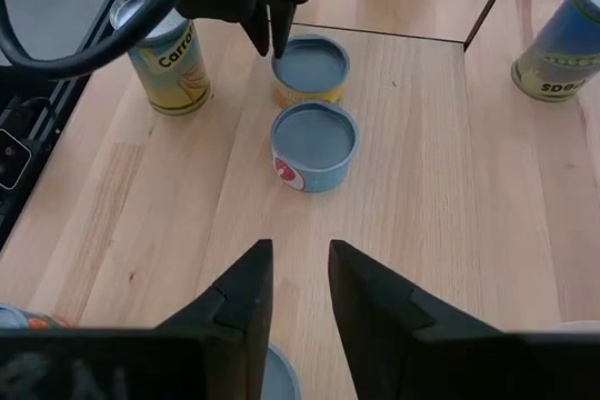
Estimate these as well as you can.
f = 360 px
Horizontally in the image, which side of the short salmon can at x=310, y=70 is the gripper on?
left
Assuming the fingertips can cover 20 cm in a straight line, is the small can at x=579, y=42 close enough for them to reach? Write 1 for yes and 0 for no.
0
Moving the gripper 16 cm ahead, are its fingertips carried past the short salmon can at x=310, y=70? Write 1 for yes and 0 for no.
0
